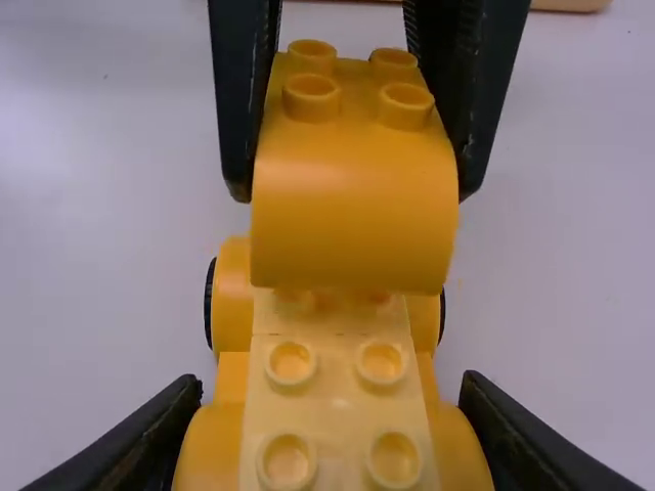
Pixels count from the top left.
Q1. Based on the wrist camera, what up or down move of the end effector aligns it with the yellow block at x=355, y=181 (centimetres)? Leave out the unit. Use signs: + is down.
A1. -5.5

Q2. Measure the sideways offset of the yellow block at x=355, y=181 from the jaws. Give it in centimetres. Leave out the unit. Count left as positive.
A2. -0.3

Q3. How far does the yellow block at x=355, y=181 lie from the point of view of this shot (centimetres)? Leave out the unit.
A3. 6.1

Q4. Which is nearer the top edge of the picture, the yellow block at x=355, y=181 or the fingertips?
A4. the yellow block at x=355, y=181

